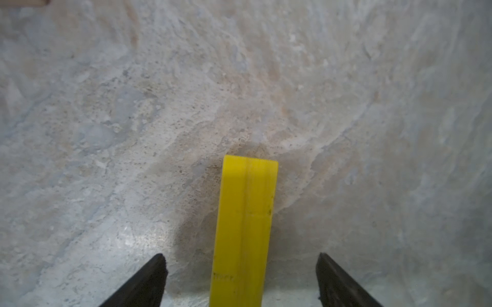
The distance from the gripper fingertips to the yellow block is what? Say it as you would aloud.
four centimetres
